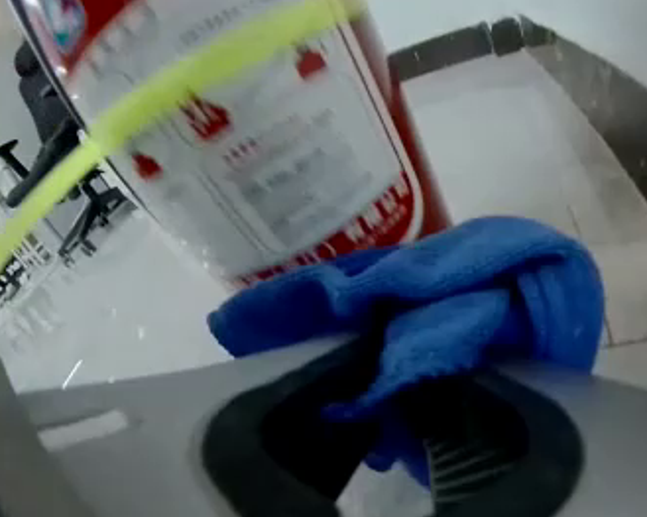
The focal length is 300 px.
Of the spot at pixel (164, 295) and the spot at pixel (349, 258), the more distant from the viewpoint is the spot at pixel (164, 295).
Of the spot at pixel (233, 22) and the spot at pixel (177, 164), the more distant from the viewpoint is the spot at pixel (177, 164).
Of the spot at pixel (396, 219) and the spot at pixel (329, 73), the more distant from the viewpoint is the spot at pixel (396, 219).
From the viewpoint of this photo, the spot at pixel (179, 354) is 366 mm away.
